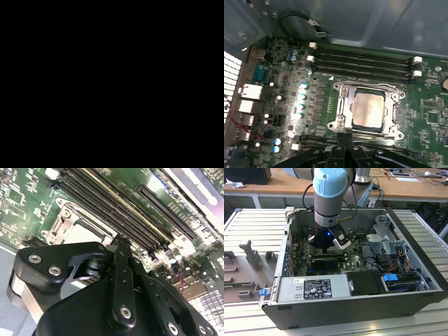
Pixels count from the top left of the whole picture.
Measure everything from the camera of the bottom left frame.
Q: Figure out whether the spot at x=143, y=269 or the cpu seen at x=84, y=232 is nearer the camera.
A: The spot at x=143, y=269
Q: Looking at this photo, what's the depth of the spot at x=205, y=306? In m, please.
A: Approx. 0.17 m
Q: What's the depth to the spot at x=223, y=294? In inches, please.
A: Approx. 6 in
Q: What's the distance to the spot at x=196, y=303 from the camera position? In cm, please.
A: Approx. 18 cm
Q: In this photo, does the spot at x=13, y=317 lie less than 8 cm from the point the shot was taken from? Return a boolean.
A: False
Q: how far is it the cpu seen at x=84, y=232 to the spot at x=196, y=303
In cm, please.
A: Approx. 17 cm
